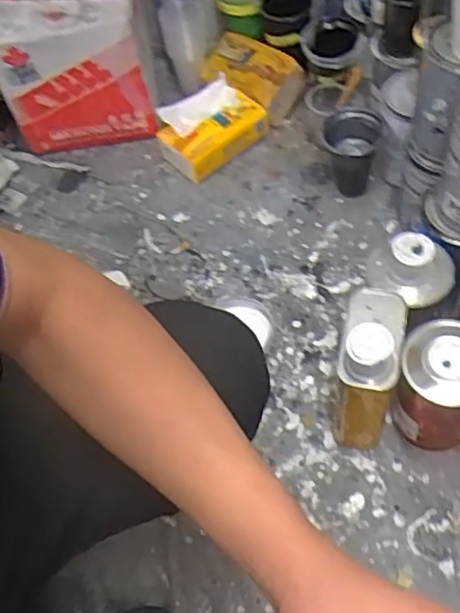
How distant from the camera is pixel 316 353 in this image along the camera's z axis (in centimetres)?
87.1

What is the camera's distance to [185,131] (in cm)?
108.5

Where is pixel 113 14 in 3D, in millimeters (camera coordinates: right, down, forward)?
(-175, -442, 1056)

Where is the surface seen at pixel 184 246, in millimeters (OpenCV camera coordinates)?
(-69, -92, 1028)

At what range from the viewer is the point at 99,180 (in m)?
1.14

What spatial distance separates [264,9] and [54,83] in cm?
37.5

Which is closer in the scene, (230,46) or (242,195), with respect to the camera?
(242,195)

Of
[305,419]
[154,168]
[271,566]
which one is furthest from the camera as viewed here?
[154,168]

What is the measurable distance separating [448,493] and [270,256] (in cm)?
43.8

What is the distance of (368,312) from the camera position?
68.2 centimetres

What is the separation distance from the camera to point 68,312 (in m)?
0.39

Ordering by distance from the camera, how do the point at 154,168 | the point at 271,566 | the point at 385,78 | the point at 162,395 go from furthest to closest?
the point at 154,168 > the point at 385,78 > the point at 162,395 > the point at 271,566

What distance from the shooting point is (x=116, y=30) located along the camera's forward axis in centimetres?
105.3

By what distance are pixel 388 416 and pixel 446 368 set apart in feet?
0.48

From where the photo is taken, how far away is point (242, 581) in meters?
0.71

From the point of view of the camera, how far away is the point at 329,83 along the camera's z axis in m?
1.08

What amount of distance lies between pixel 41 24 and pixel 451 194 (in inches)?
27.26

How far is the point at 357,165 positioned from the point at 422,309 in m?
0.30

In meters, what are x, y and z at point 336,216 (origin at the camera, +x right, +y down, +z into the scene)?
(0.165, -0.138, 1.011)

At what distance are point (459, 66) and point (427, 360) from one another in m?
0.35

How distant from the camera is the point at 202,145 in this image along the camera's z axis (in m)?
1.08

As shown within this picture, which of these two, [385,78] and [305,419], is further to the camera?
[385,78]
